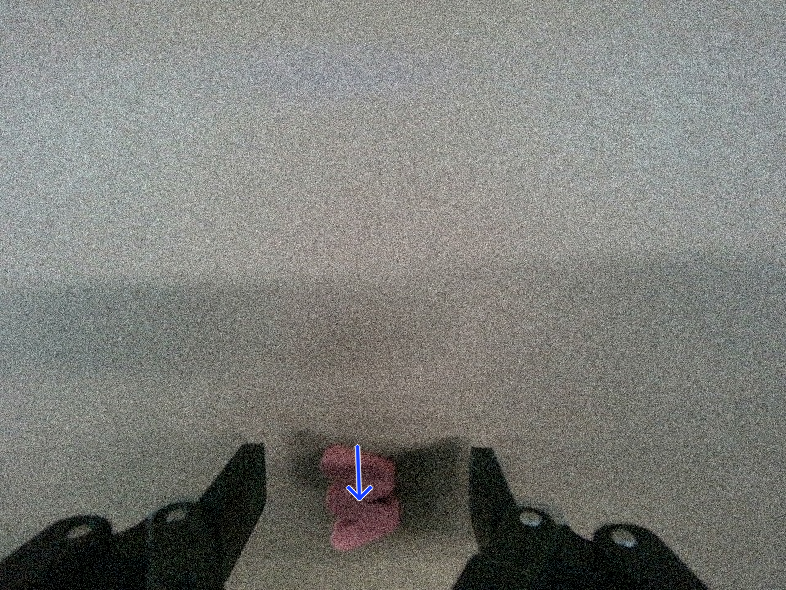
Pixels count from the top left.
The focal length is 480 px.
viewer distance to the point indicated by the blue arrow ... 6 in
